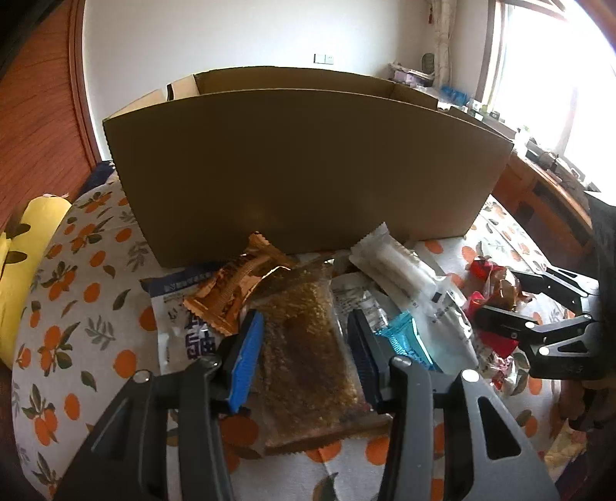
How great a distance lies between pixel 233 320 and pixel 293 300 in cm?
3.5

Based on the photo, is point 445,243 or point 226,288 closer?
point 226,288

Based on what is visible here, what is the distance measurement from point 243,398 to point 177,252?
0.119 m

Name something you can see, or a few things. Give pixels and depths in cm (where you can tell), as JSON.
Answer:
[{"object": "white packet", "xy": [392, 265], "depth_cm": 14.3}, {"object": "yellow pillow", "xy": [23, 269]}, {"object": "blue packet", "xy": [407, 339], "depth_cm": 12.2}, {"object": "tall cardboard box", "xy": [308, 165], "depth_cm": 12.4}, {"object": "orange-gold wrapper", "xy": [235, 285], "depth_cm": 12.9}]

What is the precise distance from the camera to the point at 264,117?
9.7cm

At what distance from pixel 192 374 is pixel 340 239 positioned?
142 mm

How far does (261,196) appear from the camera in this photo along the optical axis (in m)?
0.134

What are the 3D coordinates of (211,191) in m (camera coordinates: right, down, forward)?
(-0.053, -0.036, 0.122)

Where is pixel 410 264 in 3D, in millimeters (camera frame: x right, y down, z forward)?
(66, 6, 142)

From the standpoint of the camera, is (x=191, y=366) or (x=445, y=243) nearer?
(x=191, y=366)

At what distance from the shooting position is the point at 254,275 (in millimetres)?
134

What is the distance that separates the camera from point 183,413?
1.94 inches

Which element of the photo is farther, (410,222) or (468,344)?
(410,222)

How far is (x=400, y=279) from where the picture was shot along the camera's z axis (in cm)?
14.0

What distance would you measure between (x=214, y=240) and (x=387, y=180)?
0.400 feet

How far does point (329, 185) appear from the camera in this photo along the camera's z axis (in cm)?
13.8

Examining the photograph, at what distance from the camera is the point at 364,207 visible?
0.159 metres

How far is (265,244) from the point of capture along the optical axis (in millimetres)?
150
